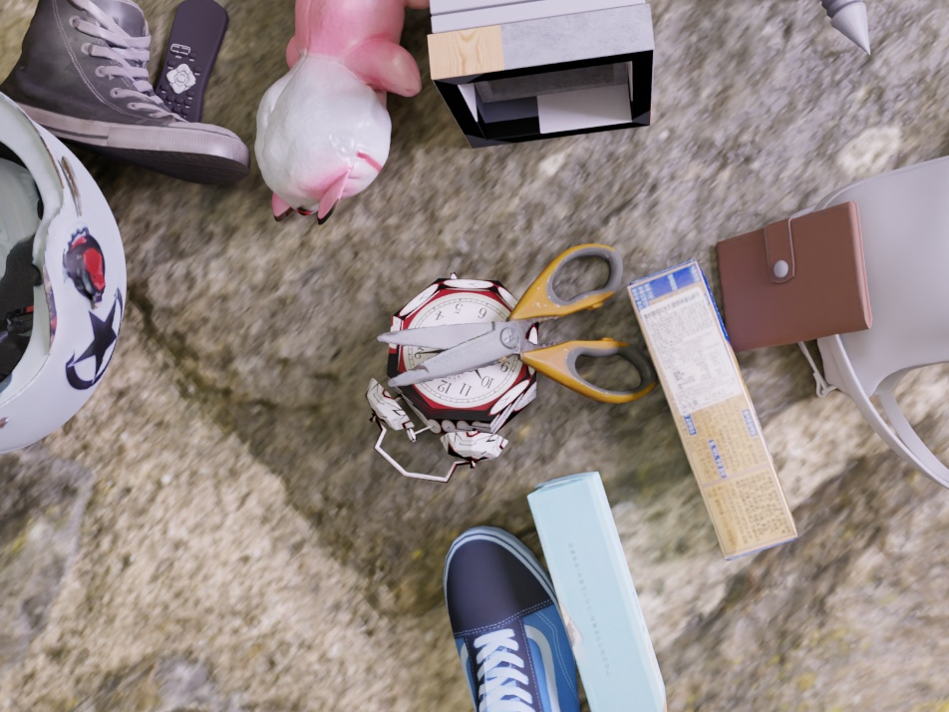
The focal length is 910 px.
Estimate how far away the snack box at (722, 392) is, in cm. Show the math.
Edge pixels: (662, 271), (762, 548)
Real size ≈ 21.2 cm
Size in the image = sqrt((762 - 662)^2 + (548 - 271)^2) = 294 px
Distance = focal length * real size / size in the image = 910 * 21.2 / 294 = 65.6 cm
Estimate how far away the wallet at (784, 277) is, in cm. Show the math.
Edge pixels: (720, 287), (865, 266)
Real size ≈ 10.3 cm
Size in the image = sqrt((865 - 720)^2 + (287 - 266)^2) = 147 px
Distance = focal length * real size / size in the image = 910 * 10.3 / 147 = 63.8 cm
